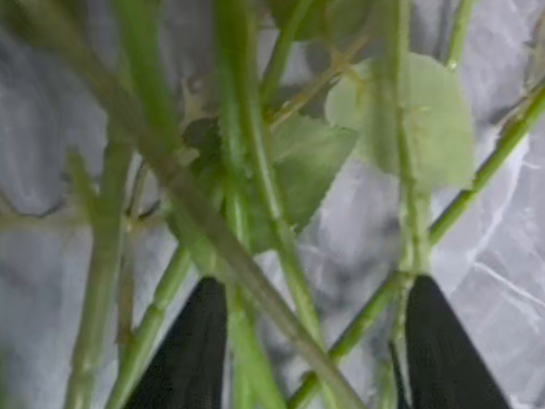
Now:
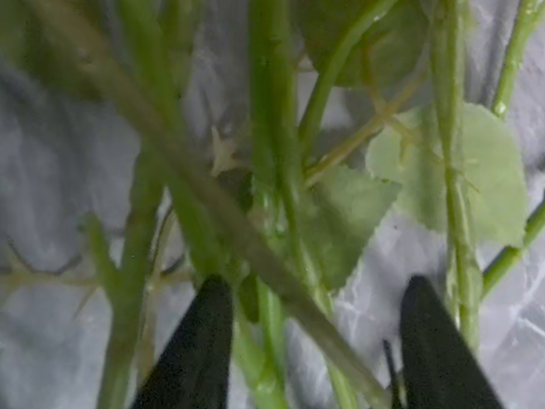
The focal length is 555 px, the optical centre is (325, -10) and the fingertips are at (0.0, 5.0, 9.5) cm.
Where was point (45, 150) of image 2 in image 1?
[26, 102]
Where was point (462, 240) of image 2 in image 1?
[412, 175]
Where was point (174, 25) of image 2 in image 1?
out of view
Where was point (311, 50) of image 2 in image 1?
[273, 11]
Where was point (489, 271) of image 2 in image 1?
[443, 215]
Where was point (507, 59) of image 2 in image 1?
[456, 19]
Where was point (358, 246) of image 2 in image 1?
[320, 190]
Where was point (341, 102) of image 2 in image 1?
[301, 56]
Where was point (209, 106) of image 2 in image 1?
[178, 63]
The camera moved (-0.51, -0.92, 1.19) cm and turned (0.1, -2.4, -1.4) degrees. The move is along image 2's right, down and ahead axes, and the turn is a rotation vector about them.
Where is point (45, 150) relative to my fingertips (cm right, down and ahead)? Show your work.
In image 1: (26, 102)
Lens distortion: small
Without the rotation = (26, 102) rotated by (-0.1, 2.4, 1.4) degrees = (53, 94)
Disparity in y = 94 - 150 = -56 px
Pixels from centre = 94 - (-10) = 104 px
Depth = (focal length * move down - pixels from centre * move ahead) / disparity = (555 * (-0.92) - 104 * 1.19) / (-56) = (-510.6 - 123.76) / (-56) = -634.36 / (-56) = 11.3 cm
Right of the camera ≈ -5.7 cm
Down from the camera ≈ 3.0 cm
Offset = (right, down, depth) - fingertips = (-5.7, 3.0, 11.3) - (0.0, 5.0, 9.5) = (-5.7, -2.0, 1.8) cm
Is that point where the fingertips would close? no
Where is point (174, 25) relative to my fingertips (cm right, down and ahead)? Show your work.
In image 1: out of view, so can't triangulate
Depth ≈ 9.3 cm
Right of the camera = (x - centre x) * depth / focal length = (174 - 325) * 9.3 / 555 = -2.5 cm
Down from the camera = (y - centre y) * depth / focal length = (25 - (-10)) * 9.3 / 555 = 0.6 cm
Offset = (right, down, depth) - fingertips = (-2.5, 0.6, 9.3) - (0.0, 5.0, 9.5) = (-2.5, -4.4, -0.2) cm
Is that point where the fingertips would close? no
